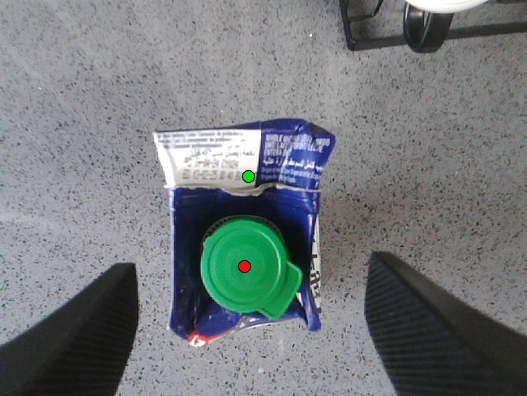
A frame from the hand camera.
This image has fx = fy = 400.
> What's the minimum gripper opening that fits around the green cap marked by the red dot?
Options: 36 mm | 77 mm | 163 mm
36 mm
